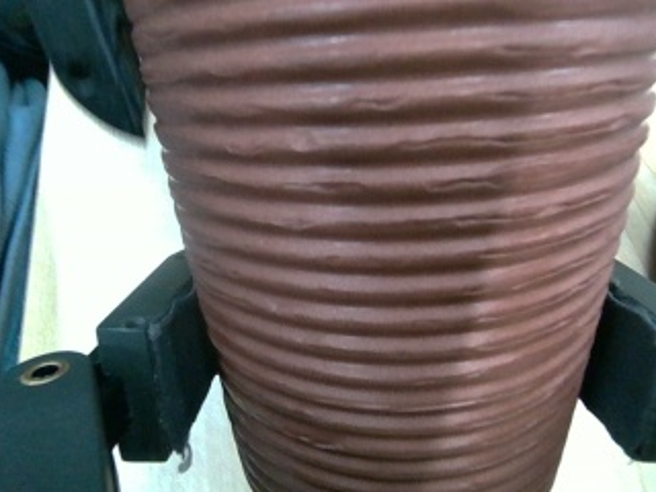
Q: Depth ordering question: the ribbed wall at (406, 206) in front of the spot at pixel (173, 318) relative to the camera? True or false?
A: True.
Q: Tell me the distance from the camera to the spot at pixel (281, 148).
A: Approximately 4.7 cm.
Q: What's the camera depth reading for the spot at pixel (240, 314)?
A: Roughly 6.1 cm from the viewpoint.
